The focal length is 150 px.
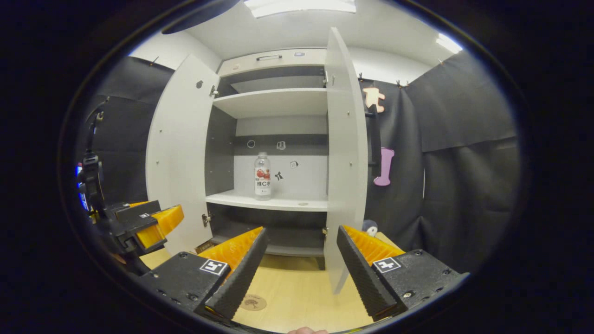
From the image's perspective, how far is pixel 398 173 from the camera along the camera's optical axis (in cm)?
90.2

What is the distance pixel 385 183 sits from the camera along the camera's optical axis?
3.051 ft

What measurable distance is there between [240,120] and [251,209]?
0.588 metres

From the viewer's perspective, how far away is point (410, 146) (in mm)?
862

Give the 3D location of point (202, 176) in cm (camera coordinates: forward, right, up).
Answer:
(49.4, -37.1, -2.8)

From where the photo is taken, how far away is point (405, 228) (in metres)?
0.883

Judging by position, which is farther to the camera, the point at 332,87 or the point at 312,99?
the point at 312,99

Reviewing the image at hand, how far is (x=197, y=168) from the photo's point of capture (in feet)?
1.513

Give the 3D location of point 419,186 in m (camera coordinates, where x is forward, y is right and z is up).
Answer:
(0.850, 0.931, -0.136)

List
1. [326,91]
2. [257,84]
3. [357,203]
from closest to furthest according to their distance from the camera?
[357,203], [326,91], [257,84]

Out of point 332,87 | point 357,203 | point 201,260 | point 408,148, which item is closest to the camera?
point 201,260

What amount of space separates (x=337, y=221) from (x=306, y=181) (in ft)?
1.572

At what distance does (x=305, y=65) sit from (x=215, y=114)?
0.445 m

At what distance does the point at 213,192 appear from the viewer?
58.4cm

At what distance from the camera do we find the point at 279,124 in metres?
0.777

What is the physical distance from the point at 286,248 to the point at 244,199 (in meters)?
0.283

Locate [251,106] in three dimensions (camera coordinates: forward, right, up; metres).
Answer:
(0.582, -0.204, 0.321)

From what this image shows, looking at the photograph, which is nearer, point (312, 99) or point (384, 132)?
point (312, 99)

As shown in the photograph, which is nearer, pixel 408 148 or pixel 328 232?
pixel 328 232

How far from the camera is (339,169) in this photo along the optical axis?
1.085 ft

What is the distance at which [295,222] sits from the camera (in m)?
0.790

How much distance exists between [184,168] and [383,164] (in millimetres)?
1126

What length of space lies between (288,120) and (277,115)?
0.240ft
